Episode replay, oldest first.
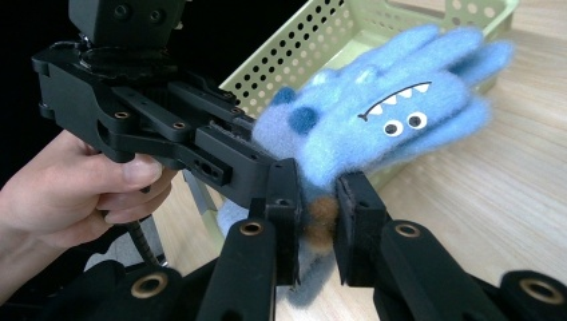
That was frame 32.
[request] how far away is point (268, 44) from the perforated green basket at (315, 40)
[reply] about 0.067 m
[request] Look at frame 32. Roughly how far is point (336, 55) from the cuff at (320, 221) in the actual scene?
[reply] about 0.359 m
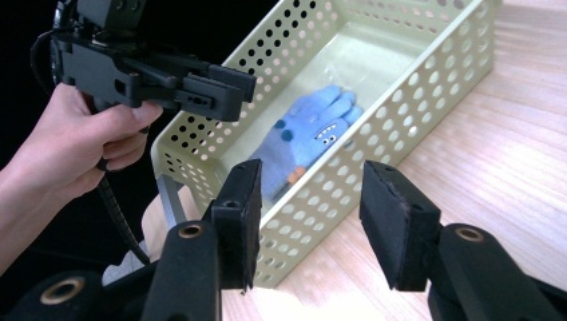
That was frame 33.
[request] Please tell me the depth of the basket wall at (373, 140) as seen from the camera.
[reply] about 0.205 m
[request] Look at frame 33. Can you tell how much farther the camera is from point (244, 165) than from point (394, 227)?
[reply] about 0.024 m
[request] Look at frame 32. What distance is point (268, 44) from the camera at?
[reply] about 0.351 m
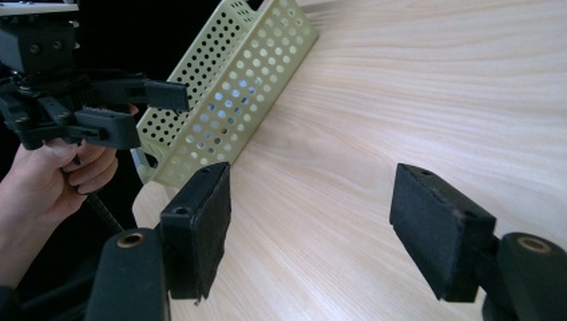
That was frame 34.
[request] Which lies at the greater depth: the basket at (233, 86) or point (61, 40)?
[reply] the basket at (233, 86)
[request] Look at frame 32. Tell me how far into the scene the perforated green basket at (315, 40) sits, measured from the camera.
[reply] about 0.378 m
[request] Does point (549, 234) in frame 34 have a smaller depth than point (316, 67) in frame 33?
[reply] yes
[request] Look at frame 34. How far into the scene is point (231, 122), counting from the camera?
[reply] about 0.361 m
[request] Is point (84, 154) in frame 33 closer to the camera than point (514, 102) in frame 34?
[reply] no
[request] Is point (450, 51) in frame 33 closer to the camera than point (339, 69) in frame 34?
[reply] yes
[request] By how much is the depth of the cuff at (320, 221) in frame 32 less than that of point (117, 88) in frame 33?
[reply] 0.094 m
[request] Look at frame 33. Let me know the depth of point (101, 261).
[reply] about 1.237 m
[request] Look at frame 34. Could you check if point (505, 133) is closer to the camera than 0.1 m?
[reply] no
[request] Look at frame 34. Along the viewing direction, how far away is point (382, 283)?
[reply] about 0.189 m
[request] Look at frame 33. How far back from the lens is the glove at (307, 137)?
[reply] about 0.284 m
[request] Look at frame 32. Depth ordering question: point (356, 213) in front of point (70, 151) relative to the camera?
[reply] yes
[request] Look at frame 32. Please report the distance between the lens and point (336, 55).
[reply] about 0.403 m
